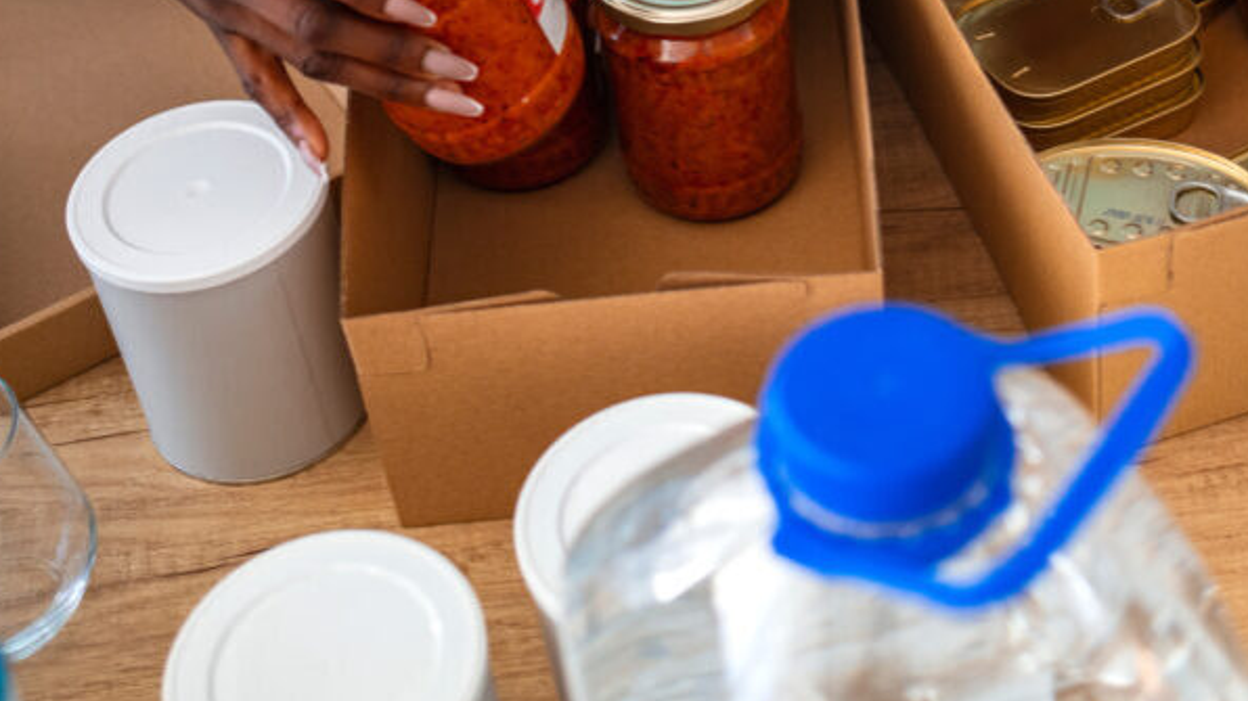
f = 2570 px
What is the true length of the white plastic lid at (x=191, y=199), not its size in pixels?
Answer: 90 mm
Can I get the width of the white plastic container at (x=220, y=289)?
Answer: 84 mm
Can you estimate how long the white plastic container at (x=220, y=289) is?
Answer: 135 mm
